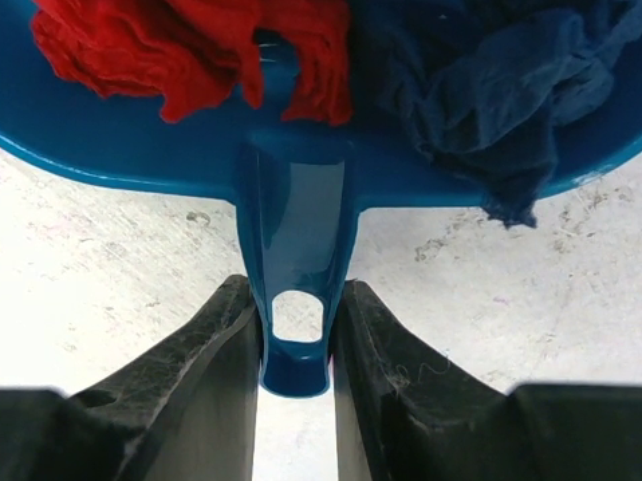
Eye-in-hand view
Give an estimate of the distance between point (493, 82) and point (378, 323). Give it in centimeters. Number only.
=> 4.9
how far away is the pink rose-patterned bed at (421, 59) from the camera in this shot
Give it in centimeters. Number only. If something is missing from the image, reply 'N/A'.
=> N/A
what is distance of point (626, 12) to the camera
Give it in centimeters. Number only.
=> 7.8
depth of the blue dustpan at (12, 97)
Give it in centimeters. Number only. If something is missing from the image, reply 'N/A'.
=> 8.6
